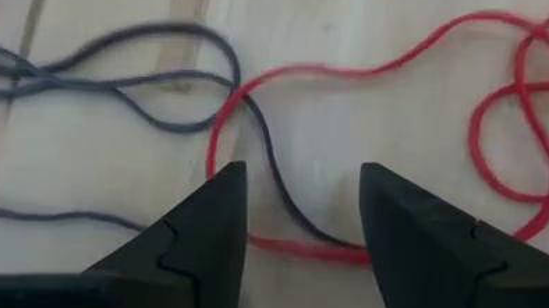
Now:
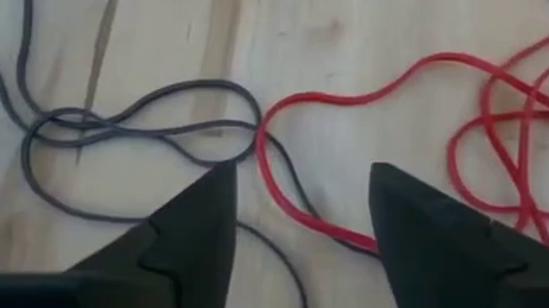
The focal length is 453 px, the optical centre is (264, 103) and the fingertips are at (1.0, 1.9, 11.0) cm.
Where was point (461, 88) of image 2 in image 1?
[491, 50]
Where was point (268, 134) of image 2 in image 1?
[247, 98]
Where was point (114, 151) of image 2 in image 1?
[51, 105]
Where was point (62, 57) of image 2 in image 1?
out of view
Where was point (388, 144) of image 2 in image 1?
[396, 114]
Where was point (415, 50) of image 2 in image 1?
[438, 4]
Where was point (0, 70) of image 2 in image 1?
out of view
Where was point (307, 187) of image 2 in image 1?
[285, 165]
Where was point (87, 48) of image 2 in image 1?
out of view
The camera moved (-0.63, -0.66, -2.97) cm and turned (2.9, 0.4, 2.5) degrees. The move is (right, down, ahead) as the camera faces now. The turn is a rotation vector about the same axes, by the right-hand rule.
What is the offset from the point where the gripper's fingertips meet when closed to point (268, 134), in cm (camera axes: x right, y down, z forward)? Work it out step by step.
Same point in image 1: (247, 98)
Lens distortion: small
Without the rotation = (247, 98) rotated by (-2.9, -0.4, -2.5) degrees = (244, 122)
Disparity in x = 244 - 268 = -24 px
Pixels from centre = 244 - 264 = -20 px
Depth = (focal length * move right - pixels from centre * move ahead) / disparity = (453 * (-0.63) - (-20) * (-2.97)) / (-24) = (-285.39 - 59.4) / (-24) = -344.79 / (-24) = 14.4 cm
Right of the camera = (x - centre x) * depth / focal length = (268 - 264) * 14.4 / 453 = 0.1 cm
Down from the camera = (y - centre y) * depth / focal length = (134 - 103) * 14.4 / 453 = 1.0 cm
From the fingertips = (right, down, depth) - fingertips = (0.1, 1.0, 14.4) - (1.0, 1.9, 11.0) = (-0.9, -0.9, 3.4) cm
Is that point where the fingertips would close? no
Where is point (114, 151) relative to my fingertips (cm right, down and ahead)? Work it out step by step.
Same point in image 1: (51, 105)
Lens distortion: small
Without the rotation = (51, 105) rotated by (-2.9, -0.4, -2.5) degrees = (47, 137)
Disparity in x = 47 - 114 = -67 px
Pixels from centre = 47 - 264 = -217 px
Depth = (focal length * move right - pixels from centre * move ahead) / disparity = (453 * (-0.63) - (-217) * (-2.97)) / (-67) = (-285.39 - 644.49) / (-67) = -929.88 / (-67) = 13.9 cm
Right of the camera = (x - centre x) * depth / focal length = (114 - 264) * 13.9 / 453 = -4.6 cm
Down from the camera = (y - centre y) * depth / focal length = (151 - 103) * 13.9 / 453 = 1.5 cm
From the fingertips = (right, down, depth) - fingertips = (-4.6, 1.5, 13.9) - (1.0, 1.9, 11.0) = (-5.6, -0.4, 2.9) cm
Is that point where the fingertips would close? no
